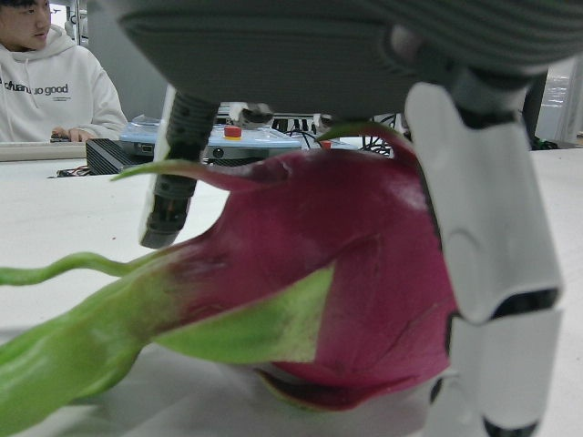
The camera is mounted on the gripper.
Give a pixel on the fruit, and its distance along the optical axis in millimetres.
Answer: (355, 265), 133 mm
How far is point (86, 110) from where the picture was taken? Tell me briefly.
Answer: The distance between the lens and point (86, 110) is 1293 mm.
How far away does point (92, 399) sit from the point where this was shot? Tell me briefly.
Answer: Seen from the camera, point (92, 399) lies at a depth of 166 mm.
